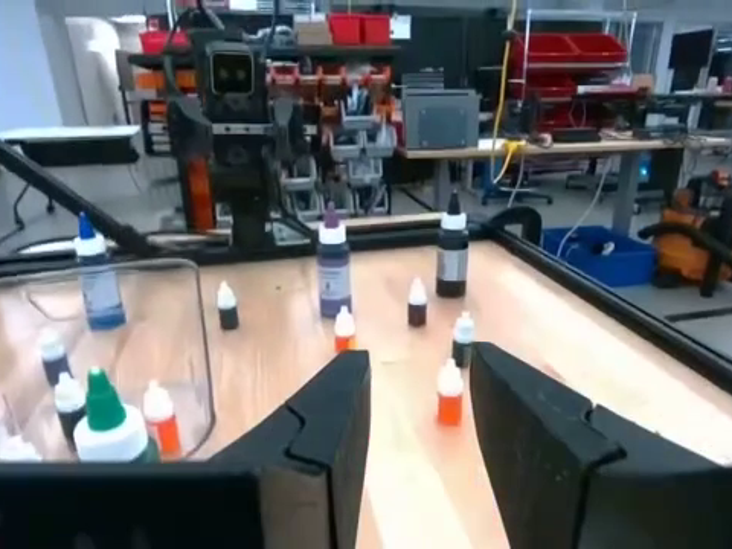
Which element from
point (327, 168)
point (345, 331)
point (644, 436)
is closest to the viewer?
point (644, 436)

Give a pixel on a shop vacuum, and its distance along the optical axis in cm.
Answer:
[700, 221], 243.7 cm

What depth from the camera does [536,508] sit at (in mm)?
73

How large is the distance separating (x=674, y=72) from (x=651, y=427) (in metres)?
4.21

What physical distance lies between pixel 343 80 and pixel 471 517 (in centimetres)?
204.8

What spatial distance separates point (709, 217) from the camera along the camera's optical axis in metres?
2.39

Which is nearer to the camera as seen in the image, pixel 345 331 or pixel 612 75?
pixel 345 331

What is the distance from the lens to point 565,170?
419.3cm

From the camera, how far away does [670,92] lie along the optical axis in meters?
3.67

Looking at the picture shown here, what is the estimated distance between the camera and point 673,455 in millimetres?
60

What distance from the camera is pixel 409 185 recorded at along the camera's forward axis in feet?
8.48

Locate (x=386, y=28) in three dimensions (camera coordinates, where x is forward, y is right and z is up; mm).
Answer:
(2048, 86, 1027)

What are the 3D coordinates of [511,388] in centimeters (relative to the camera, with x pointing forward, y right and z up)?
(8.1, 2.4, -1.9)

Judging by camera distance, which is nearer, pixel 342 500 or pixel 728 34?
pixel 342 500

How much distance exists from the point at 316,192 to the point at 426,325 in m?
1.82

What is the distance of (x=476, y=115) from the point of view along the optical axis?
7.079 feet

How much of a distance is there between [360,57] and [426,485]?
206.0 cm

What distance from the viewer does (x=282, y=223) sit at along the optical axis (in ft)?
2.42
